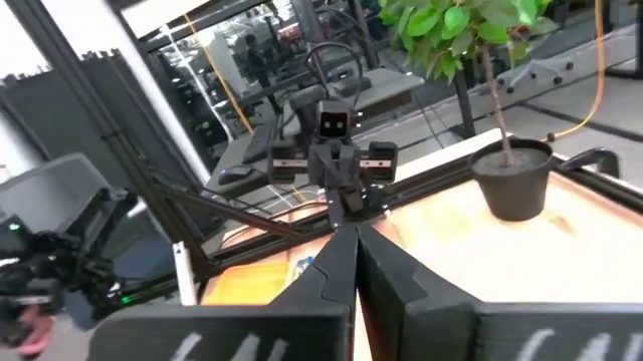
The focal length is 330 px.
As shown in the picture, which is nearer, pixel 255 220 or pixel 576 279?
pixel 576 279

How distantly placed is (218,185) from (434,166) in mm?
681

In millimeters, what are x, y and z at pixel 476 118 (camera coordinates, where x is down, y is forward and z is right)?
(-584, 3077, 1404)

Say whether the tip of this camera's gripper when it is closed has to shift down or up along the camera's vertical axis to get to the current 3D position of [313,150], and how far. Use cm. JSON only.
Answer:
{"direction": "up", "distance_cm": 6.0}

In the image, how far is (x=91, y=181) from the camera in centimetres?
180.3

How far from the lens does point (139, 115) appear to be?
3095 mm

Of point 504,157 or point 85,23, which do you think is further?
point 85,23

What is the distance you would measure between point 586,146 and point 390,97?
6.011ft

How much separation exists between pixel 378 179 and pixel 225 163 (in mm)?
902

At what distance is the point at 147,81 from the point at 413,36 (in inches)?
141.50

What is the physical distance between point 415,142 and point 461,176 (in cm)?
248.9

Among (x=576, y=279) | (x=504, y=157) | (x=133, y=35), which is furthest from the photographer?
(x=133, y=35)

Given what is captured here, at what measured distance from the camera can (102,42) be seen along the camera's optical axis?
3.050 m

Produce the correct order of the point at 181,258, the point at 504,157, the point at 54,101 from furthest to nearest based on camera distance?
the point at 54,101 > the point at 181,258 > the point at 504,157

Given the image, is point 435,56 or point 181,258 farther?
point 181,258

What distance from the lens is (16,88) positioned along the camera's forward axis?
245.4 centimetres

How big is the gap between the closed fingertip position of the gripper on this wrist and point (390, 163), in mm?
393

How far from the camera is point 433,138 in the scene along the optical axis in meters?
3.033

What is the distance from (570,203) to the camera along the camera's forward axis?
52.2cm

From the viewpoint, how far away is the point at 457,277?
18.83 inches

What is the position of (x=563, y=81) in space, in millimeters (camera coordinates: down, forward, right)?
(-963, 3151, 2287)

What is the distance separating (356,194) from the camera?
2.229ft

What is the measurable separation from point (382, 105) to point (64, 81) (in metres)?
0.777

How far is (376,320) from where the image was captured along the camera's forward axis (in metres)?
0.079

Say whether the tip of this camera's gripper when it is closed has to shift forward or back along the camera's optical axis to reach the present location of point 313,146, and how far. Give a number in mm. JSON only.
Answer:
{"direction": "forward", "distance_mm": 351}

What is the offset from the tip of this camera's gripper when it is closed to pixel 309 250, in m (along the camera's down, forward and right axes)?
(0.123, 0.553, -0.047)

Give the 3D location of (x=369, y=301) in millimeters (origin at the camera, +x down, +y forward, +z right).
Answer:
(31, 84, 11)
